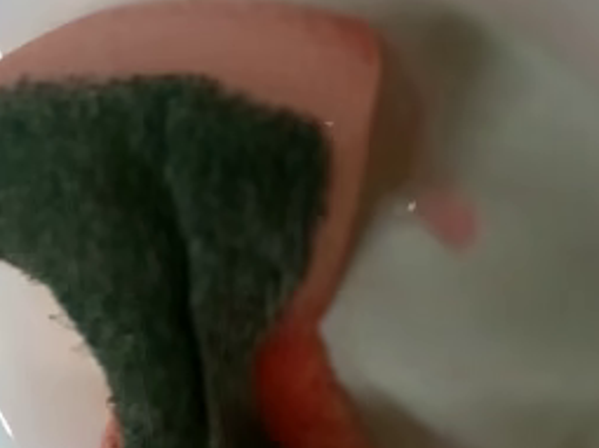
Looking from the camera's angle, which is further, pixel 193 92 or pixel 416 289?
pixel 416 289

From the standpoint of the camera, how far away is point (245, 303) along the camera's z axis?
0.255ft

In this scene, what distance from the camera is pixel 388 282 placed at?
0.104 metres

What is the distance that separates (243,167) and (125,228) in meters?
0.014

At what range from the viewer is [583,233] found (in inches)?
3.76

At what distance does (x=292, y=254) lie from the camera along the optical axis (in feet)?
0.253

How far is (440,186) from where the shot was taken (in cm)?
9.8

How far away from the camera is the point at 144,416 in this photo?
0.081 m

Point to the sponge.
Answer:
(177,263)

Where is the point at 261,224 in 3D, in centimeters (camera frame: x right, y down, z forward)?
(-0.4, 0.0, 7.5)

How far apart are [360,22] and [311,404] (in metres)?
0.047

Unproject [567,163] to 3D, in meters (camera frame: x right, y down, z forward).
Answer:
(0.033, -0.007, 0.095)

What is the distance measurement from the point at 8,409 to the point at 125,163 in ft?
0.233

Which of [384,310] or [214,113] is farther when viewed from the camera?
[384,310]

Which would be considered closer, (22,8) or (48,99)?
(48,99)

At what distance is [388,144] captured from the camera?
97mm

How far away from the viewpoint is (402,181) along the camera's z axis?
99 millimetres

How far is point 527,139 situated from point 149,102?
0.048 metres
